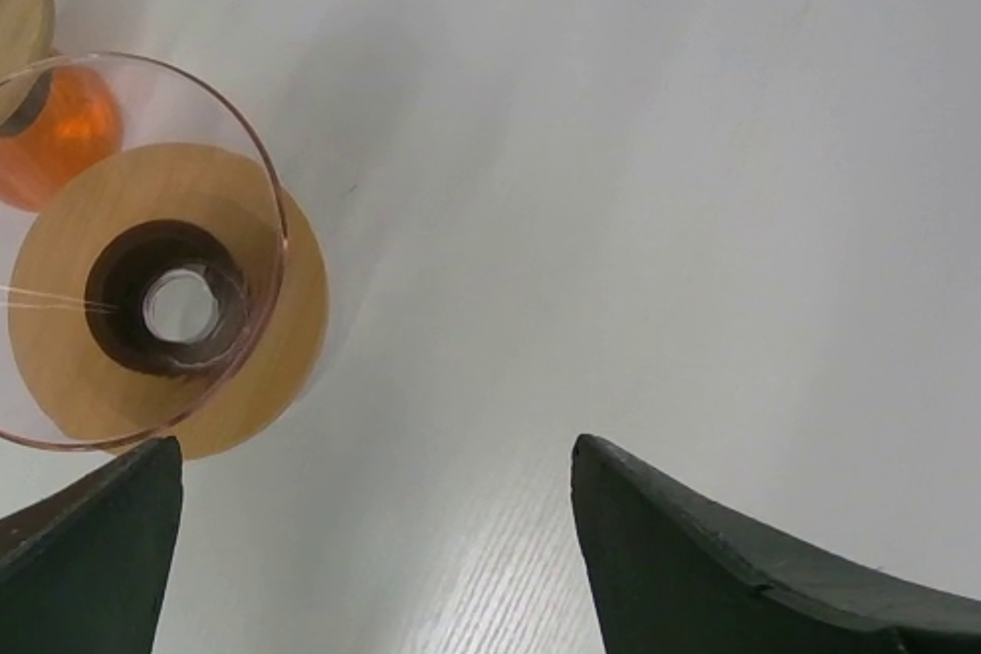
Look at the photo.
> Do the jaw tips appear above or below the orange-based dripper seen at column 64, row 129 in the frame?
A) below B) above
A) below
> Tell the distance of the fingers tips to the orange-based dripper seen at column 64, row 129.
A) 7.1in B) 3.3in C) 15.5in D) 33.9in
A) 7.1in
